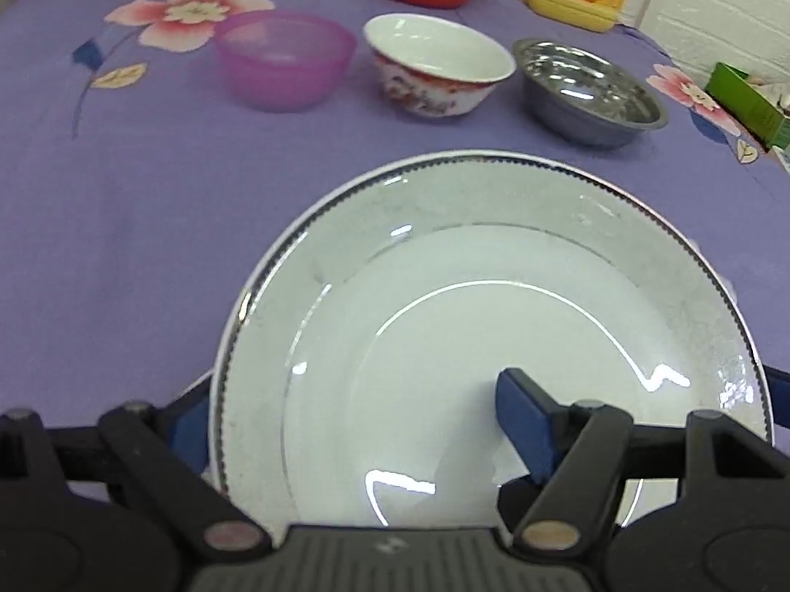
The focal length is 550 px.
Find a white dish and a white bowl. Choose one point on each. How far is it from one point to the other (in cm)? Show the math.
White dish: pixel (371, 333), depth ~ 15.4 cm
White bowl: pixel (444, 86), depth ~ 34.4 cm
Offset across the image ~ 13.5 cm
Depth offset = 34.4 - 15.4 = 19.0 cm
Total distance = sqrt(offset across the image**2 + depth offset**2) = sqrt(13.5**2 + 19.0**2) = 23.3 cm
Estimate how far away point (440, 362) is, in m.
0.156
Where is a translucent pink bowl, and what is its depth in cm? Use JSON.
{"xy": [267, 64], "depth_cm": 31.7}
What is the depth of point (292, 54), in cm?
39.3
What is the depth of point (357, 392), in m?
0.146
